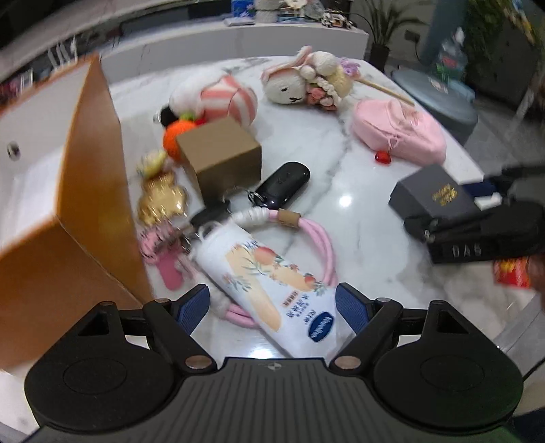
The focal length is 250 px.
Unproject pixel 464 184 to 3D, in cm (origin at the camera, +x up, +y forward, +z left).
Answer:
(4.5, 20.3, -19.5)

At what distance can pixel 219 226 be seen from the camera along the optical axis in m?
0.184

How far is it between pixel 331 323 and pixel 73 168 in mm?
166

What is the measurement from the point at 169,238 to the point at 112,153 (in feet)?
0.352

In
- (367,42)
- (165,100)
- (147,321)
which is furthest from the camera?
(367,42)

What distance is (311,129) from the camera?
0.291 metres

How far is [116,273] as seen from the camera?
0.115m

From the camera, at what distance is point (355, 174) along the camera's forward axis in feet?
0.825

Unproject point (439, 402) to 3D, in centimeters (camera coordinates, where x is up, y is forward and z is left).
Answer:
(-4.0, 3.8, -3.8)

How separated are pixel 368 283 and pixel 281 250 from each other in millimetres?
74

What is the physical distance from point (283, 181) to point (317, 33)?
53.74 inches

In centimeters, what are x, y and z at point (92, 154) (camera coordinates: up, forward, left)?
(4.9, 13.3, 12.1)

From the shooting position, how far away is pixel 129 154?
0.258 meters

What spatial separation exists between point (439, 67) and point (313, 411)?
2301 millimetres

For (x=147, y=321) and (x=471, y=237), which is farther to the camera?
(x=471, y=237)

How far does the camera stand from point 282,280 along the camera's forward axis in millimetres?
152

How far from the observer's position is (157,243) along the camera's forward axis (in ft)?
0.618

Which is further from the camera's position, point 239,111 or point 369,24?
point 369,24

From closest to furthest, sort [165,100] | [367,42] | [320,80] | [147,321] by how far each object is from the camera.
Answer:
[147,321] < [320,80] < [165,100] < [367,42]

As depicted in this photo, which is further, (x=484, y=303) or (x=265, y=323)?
(x=484, y=303)

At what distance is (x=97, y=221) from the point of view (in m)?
0.113

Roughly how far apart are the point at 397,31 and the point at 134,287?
218.6cm

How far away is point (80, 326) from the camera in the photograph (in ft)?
0.222
